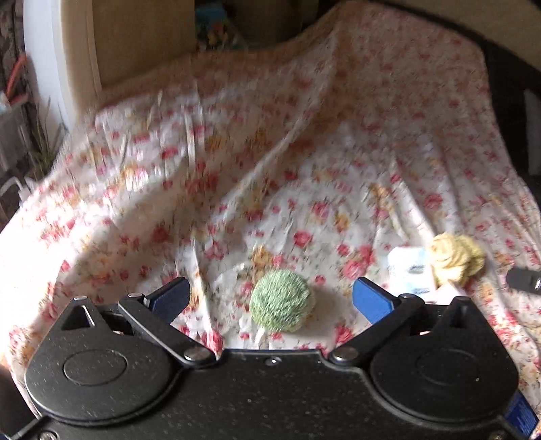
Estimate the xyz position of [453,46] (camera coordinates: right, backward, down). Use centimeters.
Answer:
(71.5, -62.2, -69.0)

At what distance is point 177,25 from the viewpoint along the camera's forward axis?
1.536 ft

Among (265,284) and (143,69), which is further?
(143,69)

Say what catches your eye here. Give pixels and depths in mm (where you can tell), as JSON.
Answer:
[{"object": "beige wall panel", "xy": [142, 41], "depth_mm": 405}, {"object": "green fuzzy ball", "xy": [282, 300], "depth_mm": 223}, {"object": "plant", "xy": [44, 146]}, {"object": "floral bedspread", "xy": [237, 169], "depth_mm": 371}]

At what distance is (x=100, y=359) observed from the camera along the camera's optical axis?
1.87 inches

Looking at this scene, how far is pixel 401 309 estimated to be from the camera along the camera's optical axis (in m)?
0.08

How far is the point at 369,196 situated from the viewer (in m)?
0.36

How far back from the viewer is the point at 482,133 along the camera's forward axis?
1.797 feet

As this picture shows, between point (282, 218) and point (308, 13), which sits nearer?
point (282, 218)

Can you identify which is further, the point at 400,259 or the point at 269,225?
the point at 269,225

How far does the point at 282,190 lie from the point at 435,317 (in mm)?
298

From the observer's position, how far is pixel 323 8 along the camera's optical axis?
884mm

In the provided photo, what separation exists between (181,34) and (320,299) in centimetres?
69.0

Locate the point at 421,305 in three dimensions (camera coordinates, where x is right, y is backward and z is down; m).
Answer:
(0.059, -0.083, 0.034)

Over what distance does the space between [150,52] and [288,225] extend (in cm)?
51.9

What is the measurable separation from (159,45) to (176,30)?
0.07 meters

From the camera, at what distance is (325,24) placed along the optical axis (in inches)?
28.75

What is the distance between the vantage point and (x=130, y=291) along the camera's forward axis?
247mm
